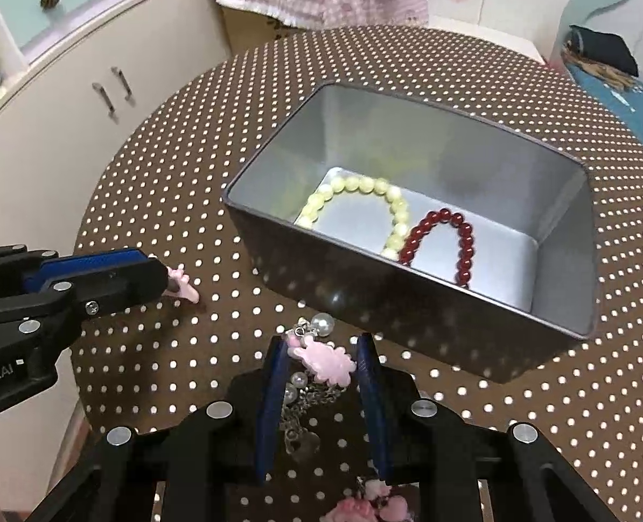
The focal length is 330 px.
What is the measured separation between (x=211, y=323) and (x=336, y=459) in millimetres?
94

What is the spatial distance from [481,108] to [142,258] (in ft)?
0.929

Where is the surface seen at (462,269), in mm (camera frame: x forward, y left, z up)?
(166, -75, -4)

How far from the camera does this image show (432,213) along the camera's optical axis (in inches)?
7.17

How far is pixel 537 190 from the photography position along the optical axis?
0.147 metres

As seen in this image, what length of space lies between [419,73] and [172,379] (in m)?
0.327

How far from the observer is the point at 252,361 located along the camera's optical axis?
0.156m

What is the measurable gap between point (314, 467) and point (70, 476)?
10.8 centimetres

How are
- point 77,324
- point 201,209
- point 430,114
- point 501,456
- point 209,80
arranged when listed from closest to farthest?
point 501,456 < point 77,324 < point 430,114 < point 201,209 < point 209,80

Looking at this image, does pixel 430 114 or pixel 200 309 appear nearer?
pixel 430 114

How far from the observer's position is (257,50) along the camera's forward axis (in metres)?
0.337

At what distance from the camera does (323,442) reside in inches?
5.27

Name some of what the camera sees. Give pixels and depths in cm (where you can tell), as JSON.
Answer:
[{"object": "dotted desk", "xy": [594, 341]}, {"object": "pearl chain", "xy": [320, 368]}, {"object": "metal tin", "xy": [379, 298], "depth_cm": 12.3}]

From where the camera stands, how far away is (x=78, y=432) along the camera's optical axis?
2.219 ft

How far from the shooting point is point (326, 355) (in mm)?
119

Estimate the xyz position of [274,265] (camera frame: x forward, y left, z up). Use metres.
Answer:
(0.144, 0.020, -0.002)

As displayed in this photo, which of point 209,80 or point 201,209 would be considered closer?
point 201,209

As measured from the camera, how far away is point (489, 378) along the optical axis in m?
0.139
